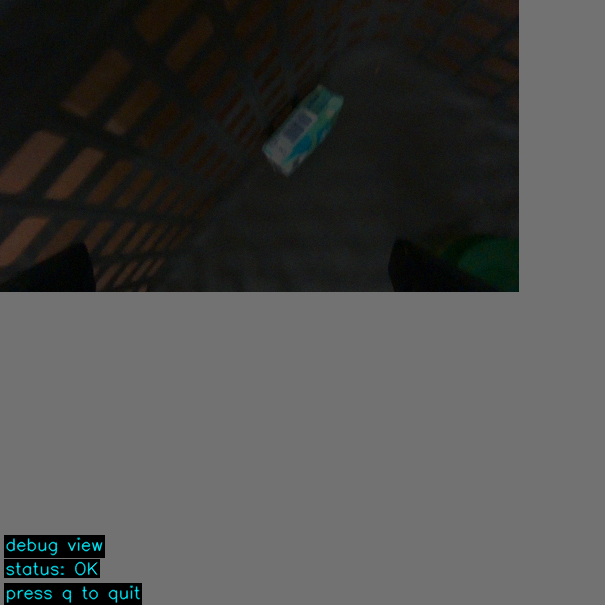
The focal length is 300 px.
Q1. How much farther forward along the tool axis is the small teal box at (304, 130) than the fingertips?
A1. Looks like 15.4 centimeters.

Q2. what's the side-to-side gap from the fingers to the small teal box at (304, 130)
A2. Should be 4.9 centimeters right.

